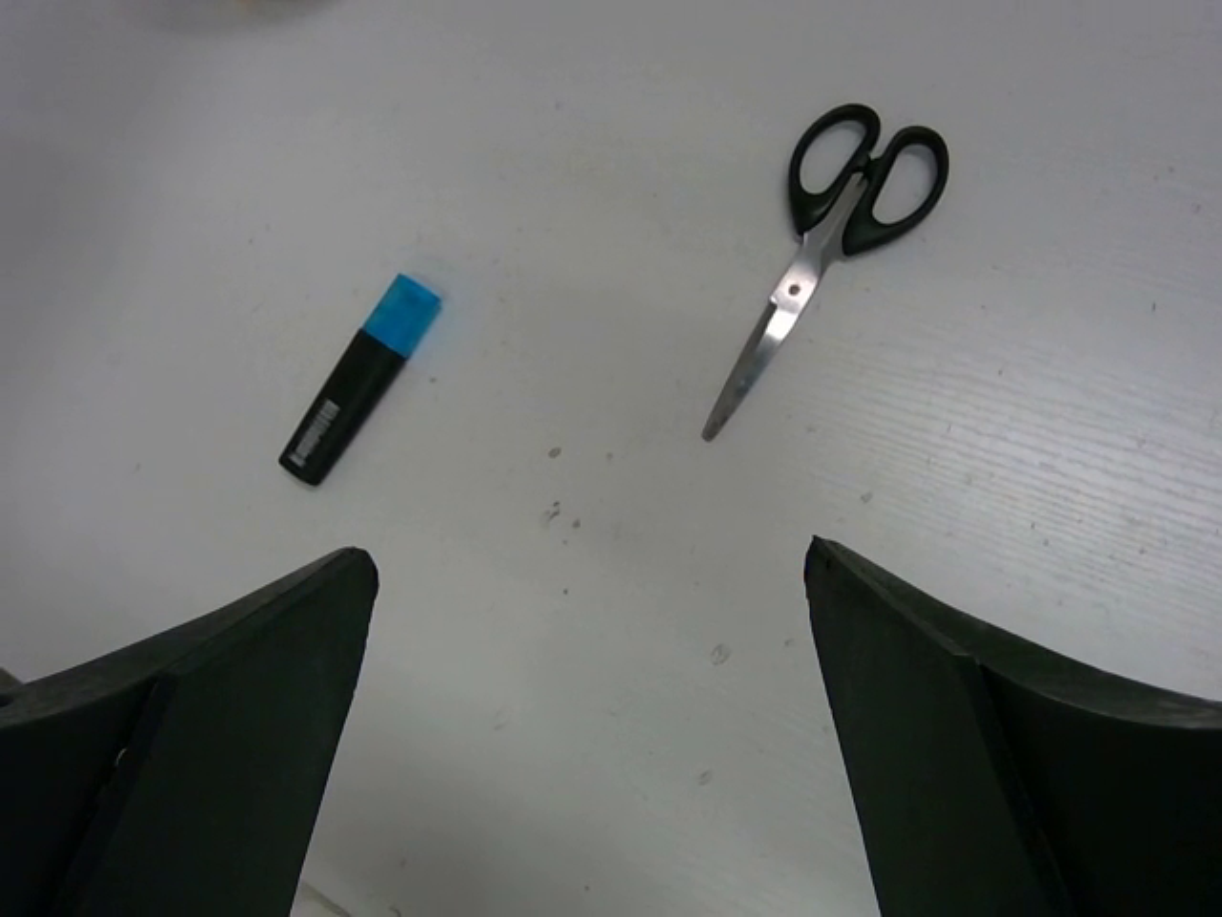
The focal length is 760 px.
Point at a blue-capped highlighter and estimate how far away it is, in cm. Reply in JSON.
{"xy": [409, 306], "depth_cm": 34.3}
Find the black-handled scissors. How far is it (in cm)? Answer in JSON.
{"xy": [837, 228], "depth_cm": 31.5}
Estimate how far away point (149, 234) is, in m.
0.406
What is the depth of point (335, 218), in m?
0.380
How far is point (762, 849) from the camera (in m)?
0.274
